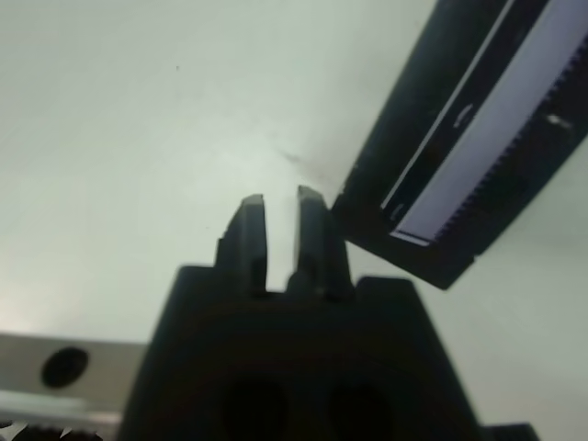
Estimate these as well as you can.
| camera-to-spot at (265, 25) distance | 113 mm |
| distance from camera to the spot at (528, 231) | 107 mm |
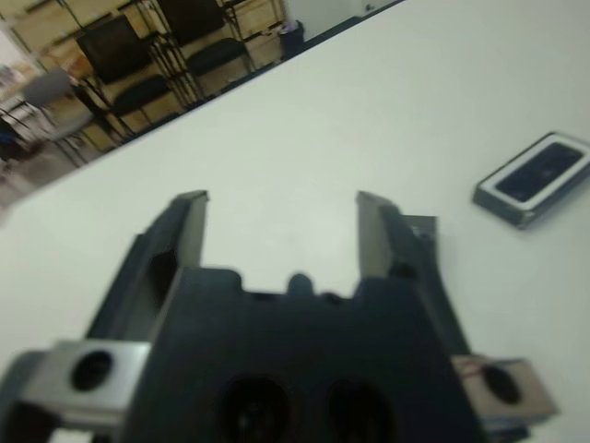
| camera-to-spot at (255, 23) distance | 2136 mm |
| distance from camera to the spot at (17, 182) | 2618 mm |
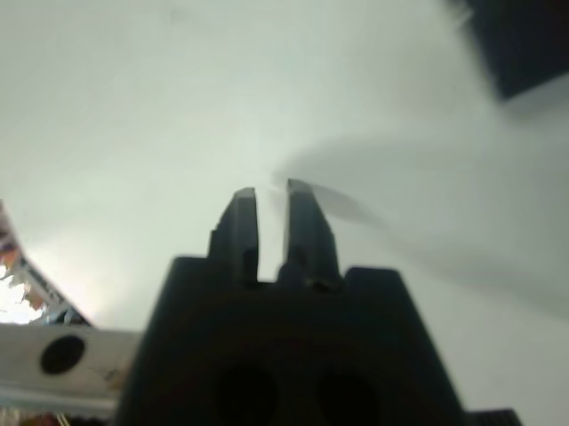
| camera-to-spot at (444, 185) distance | 88 mm |
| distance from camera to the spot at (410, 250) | 103 mm |
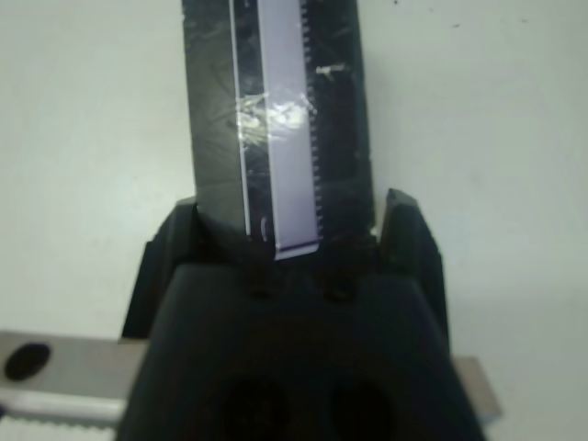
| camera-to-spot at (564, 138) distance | 116 mm |
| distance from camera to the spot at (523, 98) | 119 mm |
